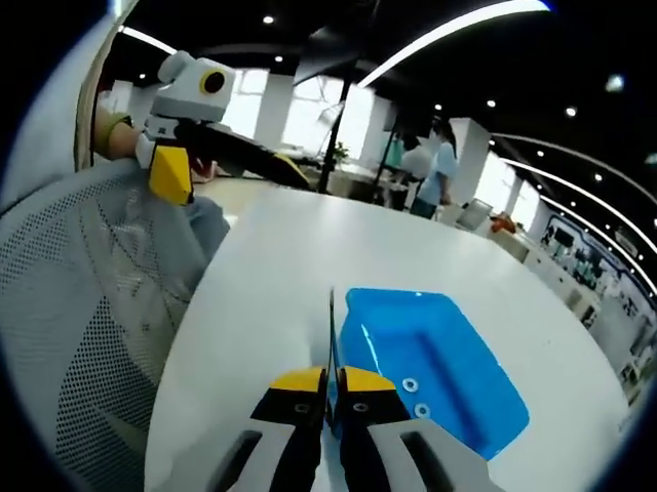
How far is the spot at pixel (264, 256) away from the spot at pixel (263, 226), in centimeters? ~11.1 cm
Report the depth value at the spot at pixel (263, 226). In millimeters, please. ~384 mm
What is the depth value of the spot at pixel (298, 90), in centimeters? ~319.9 cm
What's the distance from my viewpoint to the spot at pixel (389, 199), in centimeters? ~220.8 cm
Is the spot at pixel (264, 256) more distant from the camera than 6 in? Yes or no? yes
